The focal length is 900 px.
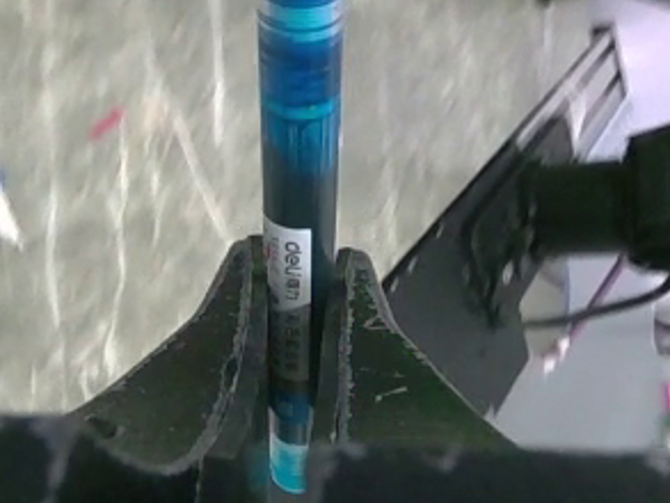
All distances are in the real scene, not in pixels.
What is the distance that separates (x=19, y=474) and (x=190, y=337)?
6.9 cm

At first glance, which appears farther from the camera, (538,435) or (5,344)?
(538,435)

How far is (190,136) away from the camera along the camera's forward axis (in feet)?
1.063

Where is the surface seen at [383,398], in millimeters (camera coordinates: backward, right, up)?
(-85, 5, -14)

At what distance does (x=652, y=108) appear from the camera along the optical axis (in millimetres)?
816

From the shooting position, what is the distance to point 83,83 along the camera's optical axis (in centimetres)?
28.2

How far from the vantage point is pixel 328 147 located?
10.6 centimetres

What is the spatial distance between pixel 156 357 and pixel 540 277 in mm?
519

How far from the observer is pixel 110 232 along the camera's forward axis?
292 millimetres

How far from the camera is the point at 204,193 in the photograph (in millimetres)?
330

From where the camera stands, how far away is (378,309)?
11.4 cm

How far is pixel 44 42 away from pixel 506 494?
0.265 metres

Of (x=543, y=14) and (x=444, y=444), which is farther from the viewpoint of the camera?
(x=543, y=14)

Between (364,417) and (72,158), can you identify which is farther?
(72,158)

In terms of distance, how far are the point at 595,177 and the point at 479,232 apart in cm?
9.1

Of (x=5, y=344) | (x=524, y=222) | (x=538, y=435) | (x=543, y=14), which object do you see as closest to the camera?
(x=5, y=344)

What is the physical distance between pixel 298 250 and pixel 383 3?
0.355 m

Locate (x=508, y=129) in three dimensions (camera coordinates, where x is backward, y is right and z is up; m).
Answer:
(-0.585, 0.115, 0.081)

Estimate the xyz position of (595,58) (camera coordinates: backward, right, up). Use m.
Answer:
(-0.751, 0.223, 0.166)

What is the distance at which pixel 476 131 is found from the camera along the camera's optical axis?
0.540 meters

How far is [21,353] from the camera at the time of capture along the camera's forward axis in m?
0.263

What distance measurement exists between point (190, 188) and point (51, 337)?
0.256ft

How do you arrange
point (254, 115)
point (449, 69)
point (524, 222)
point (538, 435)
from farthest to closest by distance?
point (538, 435), point (524, 222), point (449, 69), point (254, 115)
